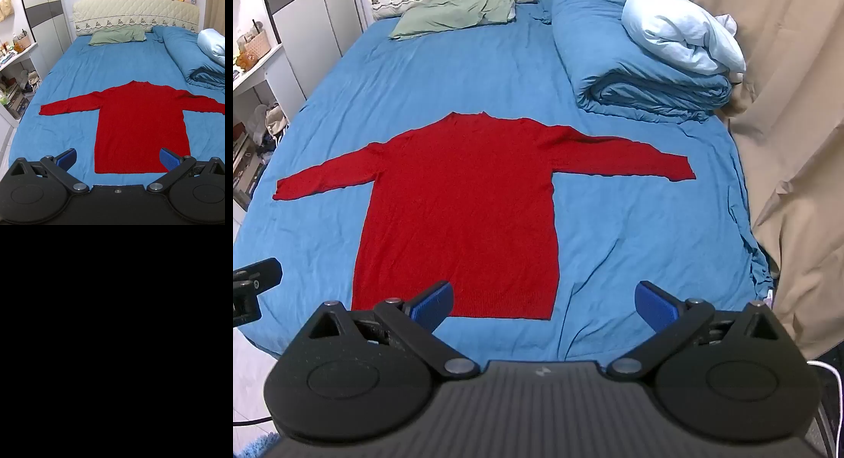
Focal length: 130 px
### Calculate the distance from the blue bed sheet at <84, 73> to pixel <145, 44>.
755 mm

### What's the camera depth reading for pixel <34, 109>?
765 mm

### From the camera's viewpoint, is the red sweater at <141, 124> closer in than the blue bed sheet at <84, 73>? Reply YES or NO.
YES

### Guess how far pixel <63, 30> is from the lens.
1565 mm

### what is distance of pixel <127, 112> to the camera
653 mm

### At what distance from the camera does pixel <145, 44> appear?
1211 mm

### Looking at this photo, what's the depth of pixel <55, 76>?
959 mm

